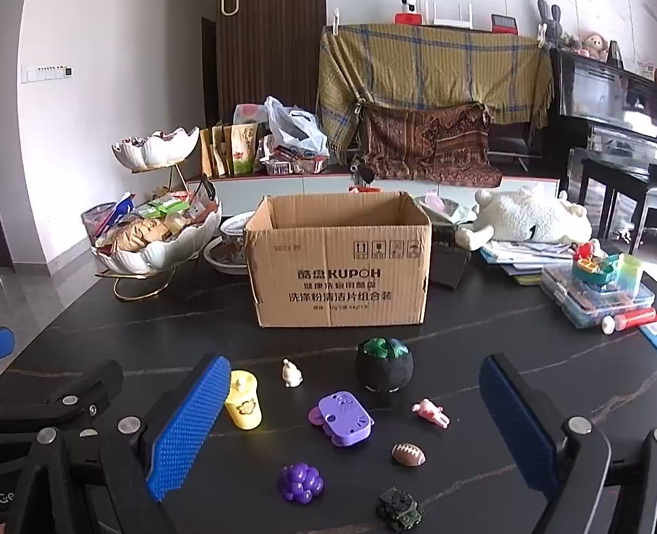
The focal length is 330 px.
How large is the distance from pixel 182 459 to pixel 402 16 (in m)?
1.87

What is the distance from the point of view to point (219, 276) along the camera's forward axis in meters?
0.63

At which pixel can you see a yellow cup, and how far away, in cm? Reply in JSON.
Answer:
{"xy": [244, 400], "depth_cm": 29.3}

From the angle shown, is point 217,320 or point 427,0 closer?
point 217,320

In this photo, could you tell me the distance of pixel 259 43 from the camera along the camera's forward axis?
160.1 centimetres

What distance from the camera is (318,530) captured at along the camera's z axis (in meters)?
0.21

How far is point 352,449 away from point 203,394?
0.24m

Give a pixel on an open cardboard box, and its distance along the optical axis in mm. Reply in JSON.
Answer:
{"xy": [340, 267], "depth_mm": 414}

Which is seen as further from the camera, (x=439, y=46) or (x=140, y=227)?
(x=439, y=46)

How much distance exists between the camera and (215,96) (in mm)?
3569

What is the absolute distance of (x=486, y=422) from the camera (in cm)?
29.3

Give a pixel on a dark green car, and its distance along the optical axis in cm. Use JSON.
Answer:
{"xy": [400, 509], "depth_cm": 20.0}

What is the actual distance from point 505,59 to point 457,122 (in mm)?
466

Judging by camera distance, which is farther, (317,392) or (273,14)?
(273,14)

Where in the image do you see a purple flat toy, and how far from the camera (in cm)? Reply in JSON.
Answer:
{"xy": [344, 419], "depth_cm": 29.4}

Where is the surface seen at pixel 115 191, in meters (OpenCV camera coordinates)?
(-1.795, -0.607, 2.324)

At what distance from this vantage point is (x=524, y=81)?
52.60 inches

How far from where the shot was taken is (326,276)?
42.3 centimetres

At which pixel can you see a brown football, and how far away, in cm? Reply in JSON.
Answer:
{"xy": [409, 454], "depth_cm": 25.8}

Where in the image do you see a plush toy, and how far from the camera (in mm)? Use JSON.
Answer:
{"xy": [528, 218], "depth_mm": 562}

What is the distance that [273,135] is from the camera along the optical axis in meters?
1.60

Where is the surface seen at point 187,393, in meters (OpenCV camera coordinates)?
(-0.045, 0.039, 0.093)

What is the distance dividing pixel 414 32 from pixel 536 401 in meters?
1.80
